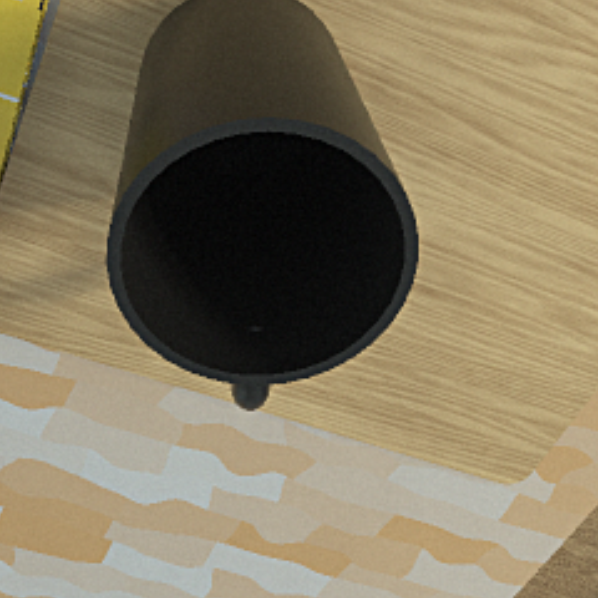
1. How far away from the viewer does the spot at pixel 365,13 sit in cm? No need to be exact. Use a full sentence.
In this image, the depth of the spot at pixel 365,13 is roughly 27 centimeters.
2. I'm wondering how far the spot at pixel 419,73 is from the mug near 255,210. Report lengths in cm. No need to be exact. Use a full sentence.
As the crow flies, the mug near 255,210 to the spot at pixel 419,73 is 7 centimeters.
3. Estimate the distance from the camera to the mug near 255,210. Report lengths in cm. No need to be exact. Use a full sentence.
The camera sees the mug near 255,210 at a depth of 27 centimeters.
